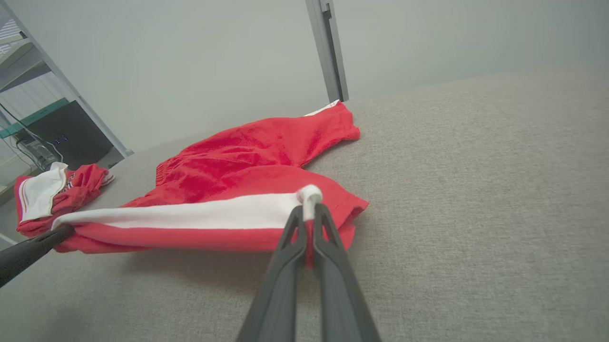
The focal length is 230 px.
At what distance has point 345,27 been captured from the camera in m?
0.632

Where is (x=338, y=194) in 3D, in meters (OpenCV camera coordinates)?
(0.029, 0.004, 0.201)

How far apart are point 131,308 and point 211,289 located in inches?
3.64

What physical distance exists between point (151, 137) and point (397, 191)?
3.661ft

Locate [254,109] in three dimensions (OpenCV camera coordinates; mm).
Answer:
(-179, -290, 849)

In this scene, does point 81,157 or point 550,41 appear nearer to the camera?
point 550,41

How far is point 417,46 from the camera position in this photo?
24.64 inches

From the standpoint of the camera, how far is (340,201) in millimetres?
191

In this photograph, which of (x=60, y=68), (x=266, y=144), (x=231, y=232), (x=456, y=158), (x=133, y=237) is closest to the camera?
(x=231, y=232)

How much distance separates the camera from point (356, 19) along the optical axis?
61.4cm

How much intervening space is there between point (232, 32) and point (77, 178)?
0.562 meters

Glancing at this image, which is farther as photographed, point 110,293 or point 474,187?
point 110,293

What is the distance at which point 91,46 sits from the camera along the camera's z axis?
30.66 inches

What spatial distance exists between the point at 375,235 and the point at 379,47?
64.2 cm

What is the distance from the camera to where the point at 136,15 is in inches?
27.45

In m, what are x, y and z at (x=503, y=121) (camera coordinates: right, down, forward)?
(0.229, -0.078, 0.261)

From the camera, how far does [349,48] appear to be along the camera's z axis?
66.4 centimetres

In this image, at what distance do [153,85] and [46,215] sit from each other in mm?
629

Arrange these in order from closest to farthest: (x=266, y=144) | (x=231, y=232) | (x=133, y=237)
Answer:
(x=231, y=232)
(x=133, y=237)
(x=266, y=144)

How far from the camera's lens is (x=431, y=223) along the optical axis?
192mm

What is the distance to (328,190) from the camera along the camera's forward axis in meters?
0.206

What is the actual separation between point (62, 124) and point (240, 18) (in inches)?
77.07

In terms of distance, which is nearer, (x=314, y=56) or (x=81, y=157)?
(x=314, y=56)
